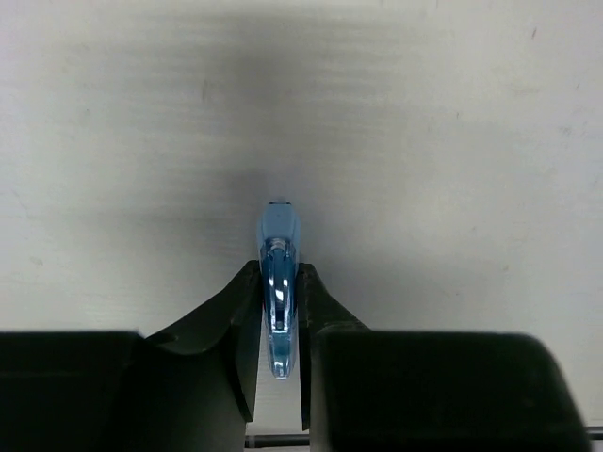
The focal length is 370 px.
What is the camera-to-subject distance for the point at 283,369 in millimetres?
157

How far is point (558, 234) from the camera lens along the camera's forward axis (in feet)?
0.509

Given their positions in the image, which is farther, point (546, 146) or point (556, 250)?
point (556, 250)

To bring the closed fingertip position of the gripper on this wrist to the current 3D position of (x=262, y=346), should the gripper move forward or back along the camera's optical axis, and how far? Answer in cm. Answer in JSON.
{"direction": "forward", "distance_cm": 2.7}

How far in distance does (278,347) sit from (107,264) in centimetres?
7.7

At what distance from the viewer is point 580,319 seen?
186mm

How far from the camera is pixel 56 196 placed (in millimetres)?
132

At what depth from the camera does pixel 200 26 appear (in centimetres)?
10.6

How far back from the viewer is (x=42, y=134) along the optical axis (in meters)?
0.119

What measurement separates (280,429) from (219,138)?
18.3 cm

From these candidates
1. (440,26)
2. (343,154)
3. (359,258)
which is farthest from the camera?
(359,258)

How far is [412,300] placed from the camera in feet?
0.561

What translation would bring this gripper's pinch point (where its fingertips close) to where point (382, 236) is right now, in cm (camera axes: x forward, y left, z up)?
(0.1, -4.1, 1.4)

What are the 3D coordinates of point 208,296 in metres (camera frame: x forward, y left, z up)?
(0.162, 0.037, -0.029)

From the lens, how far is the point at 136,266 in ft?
0.494

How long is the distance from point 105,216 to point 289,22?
0.307 ft

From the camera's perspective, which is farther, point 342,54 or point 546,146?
point 546,146

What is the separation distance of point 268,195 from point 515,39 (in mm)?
94

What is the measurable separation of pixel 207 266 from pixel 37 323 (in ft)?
0.279

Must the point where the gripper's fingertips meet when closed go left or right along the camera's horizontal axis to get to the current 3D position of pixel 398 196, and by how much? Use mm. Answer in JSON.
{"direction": "right", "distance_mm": 45}

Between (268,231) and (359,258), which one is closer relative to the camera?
(268,231)

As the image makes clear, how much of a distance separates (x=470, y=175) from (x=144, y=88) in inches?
4.61

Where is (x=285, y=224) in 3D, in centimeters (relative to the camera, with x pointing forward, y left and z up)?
(13.2, 0.3, 0.2)

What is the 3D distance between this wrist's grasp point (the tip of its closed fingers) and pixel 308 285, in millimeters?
38

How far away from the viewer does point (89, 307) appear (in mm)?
161

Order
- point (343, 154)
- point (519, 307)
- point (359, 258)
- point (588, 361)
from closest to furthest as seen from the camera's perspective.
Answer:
1. point (343, 154)
2. point (359, 258)
3. point (519, 307)
4. point (588, 361)

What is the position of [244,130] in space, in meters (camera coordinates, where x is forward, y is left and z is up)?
(0.123, 0.017, 0.033)
